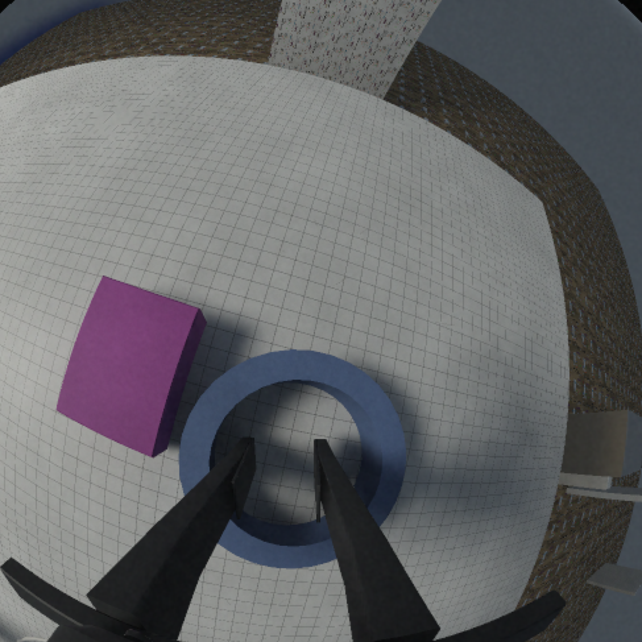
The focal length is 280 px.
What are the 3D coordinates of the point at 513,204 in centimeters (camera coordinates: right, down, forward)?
(21.7, -13.5, 25.2)

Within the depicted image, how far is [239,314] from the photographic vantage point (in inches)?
5.53

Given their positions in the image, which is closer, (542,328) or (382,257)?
(382,257)

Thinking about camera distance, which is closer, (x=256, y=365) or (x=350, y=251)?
(x=256, y=365)

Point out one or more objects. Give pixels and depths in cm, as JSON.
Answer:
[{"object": "box", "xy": [131, 365], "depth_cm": 9.8}]

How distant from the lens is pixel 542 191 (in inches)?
62.91

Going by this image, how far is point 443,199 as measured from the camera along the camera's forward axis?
211 millimetres

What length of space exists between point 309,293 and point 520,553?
287 millimetres

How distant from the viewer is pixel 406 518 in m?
0.13

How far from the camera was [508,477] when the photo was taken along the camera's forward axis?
159mm

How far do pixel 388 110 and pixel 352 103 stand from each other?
0.136ft

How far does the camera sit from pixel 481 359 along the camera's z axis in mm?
177

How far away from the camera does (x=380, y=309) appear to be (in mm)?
163

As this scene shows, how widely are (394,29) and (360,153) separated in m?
1.24

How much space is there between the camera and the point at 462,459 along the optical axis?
0.15m

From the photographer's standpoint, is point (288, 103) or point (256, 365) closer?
point (256, 365)

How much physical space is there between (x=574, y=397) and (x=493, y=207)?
160.2cm

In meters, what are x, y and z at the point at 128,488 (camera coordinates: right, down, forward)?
(-0.097, 0.082, 0.100)
